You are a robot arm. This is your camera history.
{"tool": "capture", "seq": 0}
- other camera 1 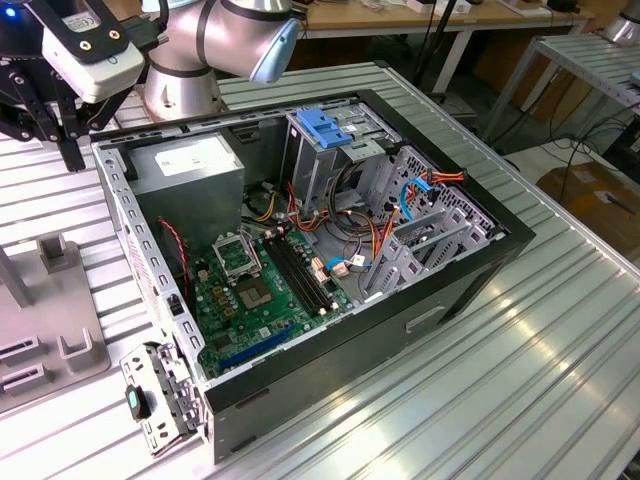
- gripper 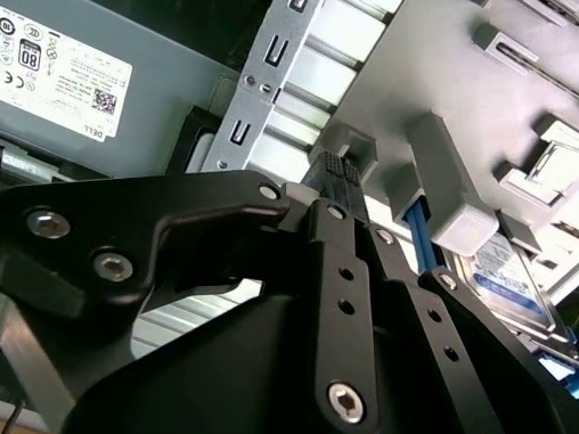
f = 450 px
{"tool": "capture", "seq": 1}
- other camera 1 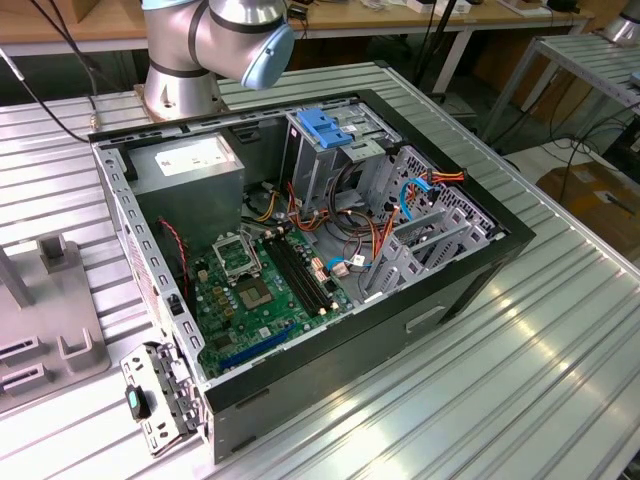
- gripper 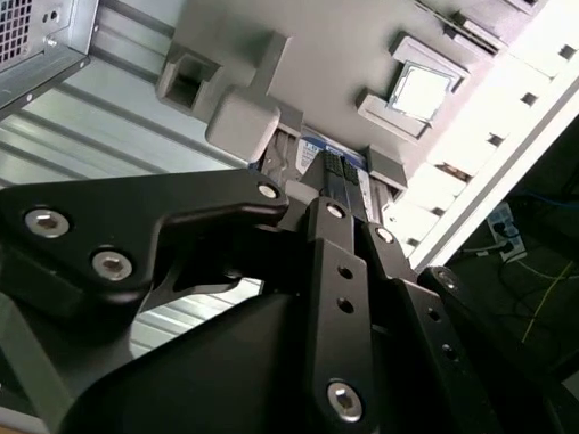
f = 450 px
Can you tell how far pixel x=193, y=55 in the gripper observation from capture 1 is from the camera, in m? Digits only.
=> 0.329
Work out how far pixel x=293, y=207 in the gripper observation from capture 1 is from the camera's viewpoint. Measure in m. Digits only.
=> 0.126
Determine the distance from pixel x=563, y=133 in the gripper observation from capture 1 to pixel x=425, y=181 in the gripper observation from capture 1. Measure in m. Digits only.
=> 0.983
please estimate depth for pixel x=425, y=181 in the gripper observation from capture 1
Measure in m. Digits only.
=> 0.388
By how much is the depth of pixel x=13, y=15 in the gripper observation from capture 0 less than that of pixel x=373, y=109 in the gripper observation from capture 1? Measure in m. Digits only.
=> 0.152
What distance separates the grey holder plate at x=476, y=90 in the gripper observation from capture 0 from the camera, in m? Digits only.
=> 0.335
